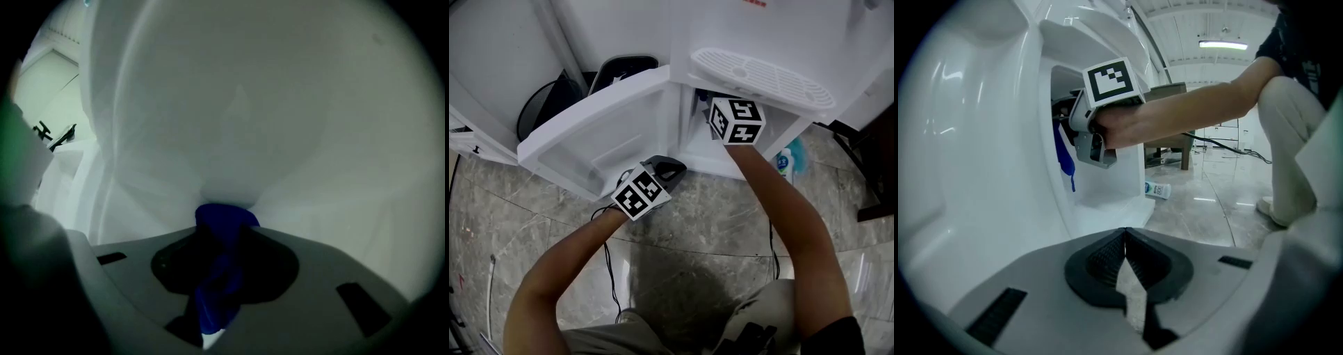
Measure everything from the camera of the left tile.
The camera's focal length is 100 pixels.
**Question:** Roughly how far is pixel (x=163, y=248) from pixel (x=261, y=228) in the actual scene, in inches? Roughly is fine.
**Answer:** Estimated: 3 in.

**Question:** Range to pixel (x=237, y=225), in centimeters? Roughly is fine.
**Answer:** 10 cm, roughly.

